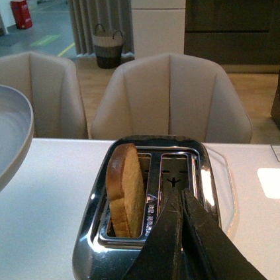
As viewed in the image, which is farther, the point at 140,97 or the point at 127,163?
the point at 140,97

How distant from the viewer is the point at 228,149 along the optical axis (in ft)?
2.31

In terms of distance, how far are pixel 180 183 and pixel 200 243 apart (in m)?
0.34

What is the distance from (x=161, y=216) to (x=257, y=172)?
1.979 feet

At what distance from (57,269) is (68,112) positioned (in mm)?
557

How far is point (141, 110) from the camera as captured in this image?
0.88 meters

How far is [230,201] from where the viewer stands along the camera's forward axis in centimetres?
54.4

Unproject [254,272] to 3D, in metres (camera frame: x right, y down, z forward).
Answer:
(0.027, 0.031, 0.060)

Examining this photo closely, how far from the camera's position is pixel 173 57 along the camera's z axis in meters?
0.87

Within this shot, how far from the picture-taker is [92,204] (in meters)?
0.31

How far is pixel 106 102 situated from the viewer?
0.83m

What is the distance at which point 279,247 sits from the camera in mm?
455

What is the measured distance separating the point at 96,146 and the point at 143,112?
8.39 inches

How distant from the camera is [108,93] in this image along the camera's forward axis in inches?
33.33

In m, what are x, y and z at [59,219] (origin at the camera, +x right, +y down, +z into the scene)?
(-0.160, 0.160, 0.537)

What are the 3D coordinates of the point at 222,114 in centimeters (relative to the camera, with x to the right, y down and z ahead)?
(26.1, -8.2, 82.2)

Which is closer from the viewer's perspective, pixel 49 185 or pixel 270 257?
pixel 270 257

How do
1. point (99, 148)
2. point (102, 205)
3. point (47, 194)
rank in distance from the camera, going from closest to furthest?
point (102, 205), point (47, 194), point (99, 148)

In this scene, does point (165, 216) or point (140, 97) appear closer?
point (165, 216)

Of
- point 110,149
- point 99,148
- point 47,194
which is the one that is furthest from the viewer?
point 99,148

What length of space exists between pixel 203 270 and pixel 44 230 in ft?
1.68

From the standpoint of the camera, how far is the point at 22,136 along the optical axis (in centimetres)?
26.1

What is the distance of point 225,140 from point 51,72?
0.63 meters
